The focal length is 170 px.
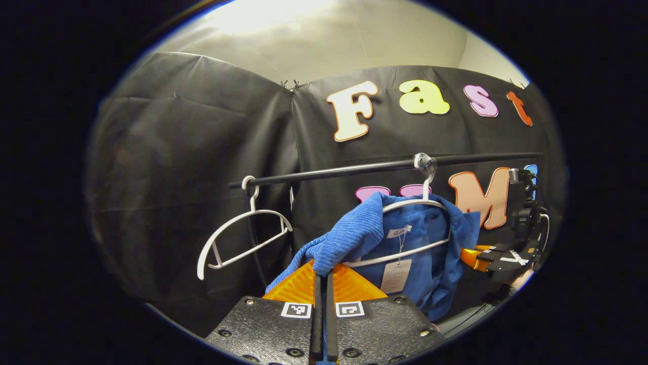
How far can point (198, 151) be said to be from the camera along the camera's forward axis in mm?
405

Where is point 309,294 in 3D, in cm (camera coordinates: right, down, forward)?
(-0.9, 7.5, 7.6)

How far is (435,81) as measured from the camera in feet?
1.553

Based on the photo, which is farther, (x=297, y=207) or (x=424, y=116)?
(x=297, y=207)

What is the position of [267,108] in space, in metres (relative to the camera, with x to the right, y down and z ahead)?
(-0.290, -0.439, 0.698)

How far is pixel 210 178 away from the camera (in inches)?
17.43

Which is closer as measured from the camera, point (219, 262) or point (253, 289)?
point (219, 262)

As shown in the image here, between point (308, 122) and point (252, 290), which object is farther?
point (308, 122)

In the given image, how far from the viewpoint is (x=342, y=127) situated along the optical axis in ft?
2.331

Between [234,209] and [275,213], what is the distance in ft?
0.642

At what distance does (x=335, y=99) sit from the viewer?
28.47 inches

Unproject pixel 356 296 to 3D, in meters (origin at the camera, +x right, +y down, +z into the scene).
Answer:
(0.018, 0.074, 0.072)

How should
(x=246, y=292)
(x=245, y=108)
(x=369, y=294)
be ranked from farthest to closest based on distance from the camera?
(x=245, y=108)
(x=246, y=292)
(x=369, y=294)

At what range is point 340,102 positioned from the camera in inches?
27.84

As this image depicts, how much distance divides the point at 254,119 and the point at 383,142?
57.5 centimetres

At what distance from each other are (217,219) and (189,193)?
138mm

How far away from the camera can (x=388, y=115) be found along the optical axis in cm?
60.1

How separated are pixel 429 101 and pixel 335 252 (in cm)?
75.1

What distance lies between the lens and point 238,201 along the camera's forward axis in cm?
52.9

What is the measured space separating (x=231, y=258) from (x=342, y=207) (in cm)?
53.3

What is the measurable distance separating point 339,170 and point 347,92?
654 mm

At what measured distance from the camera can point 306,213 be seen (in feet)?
2.699

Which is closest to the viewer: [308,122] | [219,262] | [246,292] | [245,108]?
[219,262]
